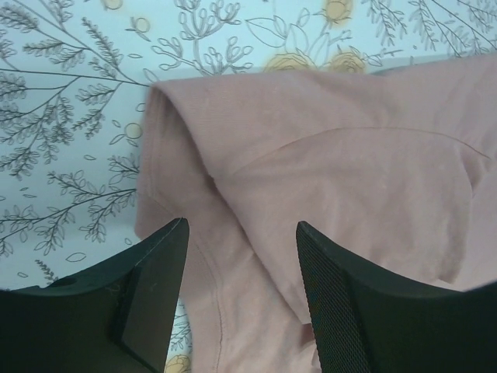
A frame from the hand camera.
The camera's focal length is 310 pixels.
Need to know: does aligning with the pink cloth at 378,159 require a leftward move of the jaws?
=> No
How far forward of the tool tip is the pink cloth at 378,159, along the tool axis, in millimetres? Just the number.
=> 70
